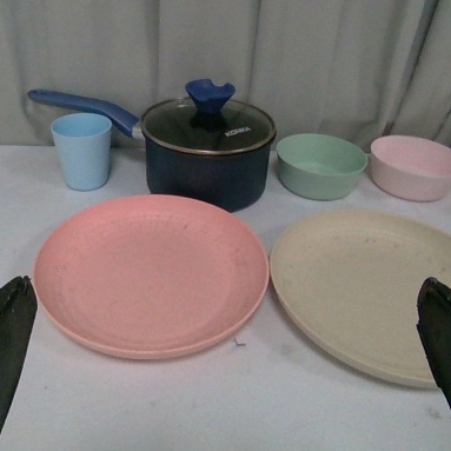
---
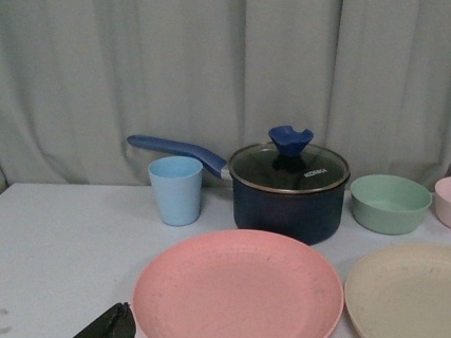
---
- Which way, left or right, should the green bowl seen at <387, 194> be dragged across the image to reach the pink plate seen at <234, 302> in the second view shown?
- Left
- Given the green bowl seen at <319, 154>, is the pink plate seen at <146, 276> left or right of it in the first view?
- Left
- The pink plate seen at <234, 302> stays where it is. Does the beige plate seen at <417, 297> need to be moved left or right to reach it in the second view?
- Left
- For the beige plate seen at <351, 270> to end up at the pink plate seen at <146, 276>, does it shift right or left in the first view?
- Left
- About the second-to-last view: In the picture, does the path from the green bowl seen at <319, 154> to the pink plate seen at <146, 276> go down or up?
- Down
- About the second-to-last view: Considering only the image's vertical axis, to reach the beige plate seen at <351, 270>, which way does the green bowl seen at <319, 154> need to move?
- Down
